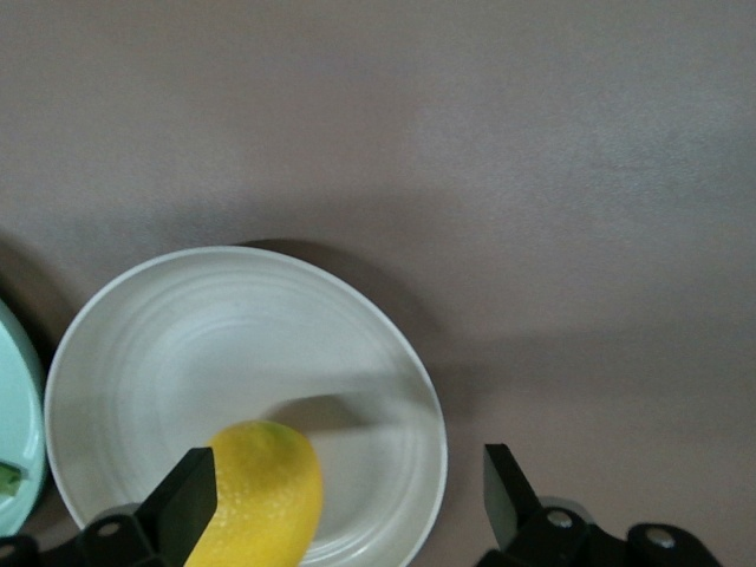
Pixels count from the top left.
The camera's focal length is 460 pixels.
**Please report the left/right offset of the lemon seen at (268, 481) from the gripper.
A. left: 0.03 m
B. right: 0.03 m**
A.

**Please report the left/right offset of the mint green plate seen at (21, 431) from the gripper.
A. right: 0.18 m
B. left: 0.18 m**
B.

**Along the approach axis only, how far from the fingertips to the mint green plate seen at (21, 431)?
A. 0.08 m
B. 0.05 m
C. 0.02 m
D. 0.03 m**
A.

